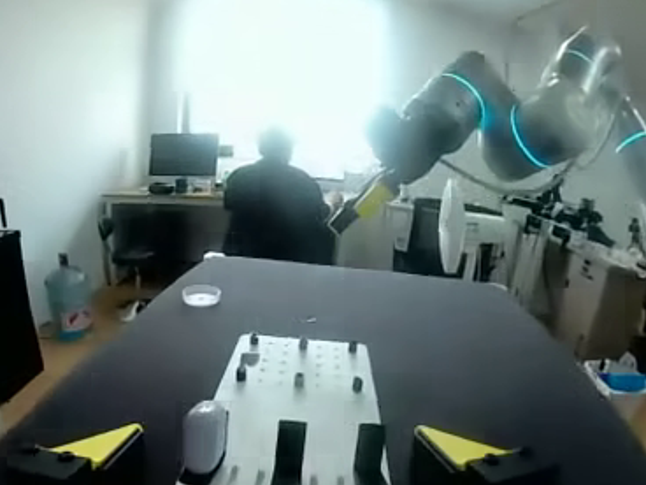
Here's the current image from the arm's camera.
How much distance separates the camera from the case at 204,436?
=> The case at 204,436 lies at roughly 0.21 meters from the camera.
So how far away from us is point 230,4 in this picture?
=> In this image, the depth of point 230,4 is roughly 2.69 meters.
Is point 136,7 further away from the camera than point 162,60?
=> no
